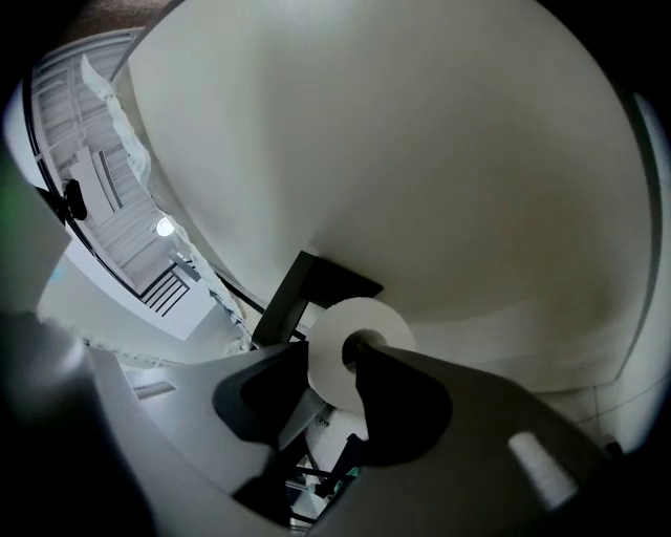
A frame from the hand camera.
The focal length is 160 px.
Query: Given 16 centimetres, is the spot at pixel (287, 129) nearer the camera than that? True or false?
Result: true
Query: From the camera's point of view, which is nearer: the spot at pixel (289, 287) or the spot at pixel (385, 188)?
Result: spot at pixel (385, 188)
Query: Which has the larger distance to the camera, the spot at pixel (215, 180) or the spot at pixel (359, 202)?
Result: spot at pixel (215, 180)
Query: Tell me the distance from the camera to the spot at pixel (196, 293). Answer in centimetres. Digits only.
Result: 223.5
